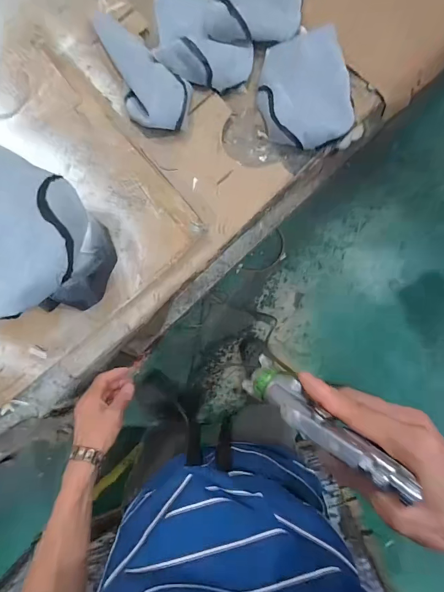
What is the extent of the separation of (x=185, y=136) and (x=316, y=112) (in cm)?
25.4

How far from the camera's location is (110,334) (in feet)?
2.275

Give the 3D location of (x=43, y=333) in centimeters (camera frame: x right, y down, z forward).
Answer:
(-34.9, 7.3, 66.2)

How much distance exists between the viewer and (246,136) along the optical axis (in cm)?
70.4

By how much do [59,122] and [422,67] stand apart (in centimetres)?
87.0

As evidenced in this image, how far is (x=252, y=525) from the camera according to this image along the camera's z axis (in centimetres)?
40.2

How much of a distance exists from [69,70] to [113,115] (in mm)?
133

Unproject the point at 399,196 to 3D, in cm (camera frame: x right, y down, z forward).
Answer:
(73.5, -41.1, 140.4)

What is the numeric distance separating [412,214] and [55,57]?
1.518 m

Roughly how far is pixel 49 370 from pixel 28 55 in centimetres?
63.6

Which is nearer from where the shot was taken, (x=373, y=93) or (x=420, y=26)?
(x=373, y=93)

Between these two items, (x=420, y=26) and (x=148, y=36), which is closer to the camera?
(x=148, y=36)

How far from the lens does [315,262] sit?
1411 mm

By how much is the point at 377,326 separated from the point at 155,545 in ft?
4.188

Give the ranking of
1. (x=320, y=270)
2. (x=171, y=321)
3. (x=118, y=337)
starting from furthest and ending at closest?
(x=320, y=270) > (x=171, y=321) > (x=118, y=337)

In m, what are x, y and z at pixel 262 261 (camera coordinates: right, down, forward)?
(0.166, -0.141, 1.390)

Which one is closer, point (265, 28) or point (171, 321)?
point (265, 28)

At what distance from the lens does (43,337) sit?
0.664m

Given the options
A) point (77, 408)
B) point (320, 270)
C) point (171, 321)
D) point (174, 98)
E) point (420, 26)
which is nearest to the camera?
point (77, 408)

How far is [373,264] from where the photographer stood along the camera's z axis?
143.6cm

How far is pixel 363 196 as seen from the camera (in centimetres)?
146.7

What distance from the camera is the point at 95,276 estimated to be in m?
0.622

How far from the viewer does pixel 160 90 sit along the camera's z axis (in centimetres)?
64.0
